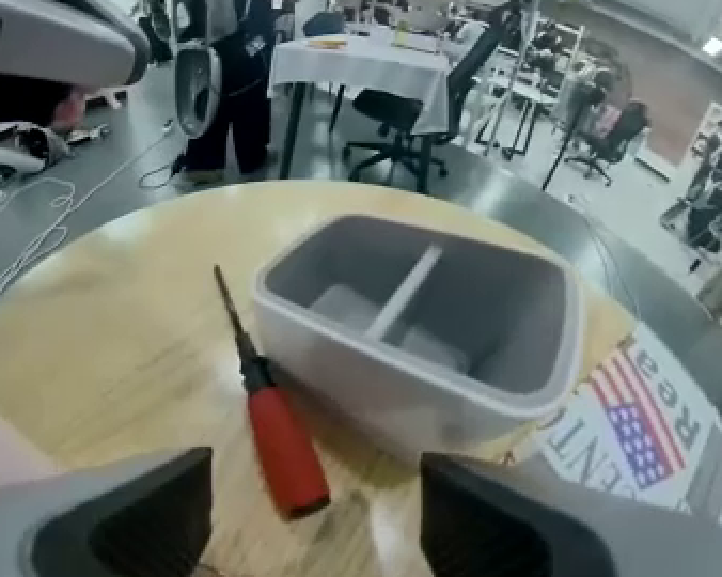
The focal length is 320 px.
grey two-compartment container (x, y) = (396,377)
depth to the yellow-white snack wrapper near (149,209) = Not found
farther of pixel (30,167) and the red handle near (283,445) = Pixel (30,167)
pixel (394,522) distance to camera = 131 mm
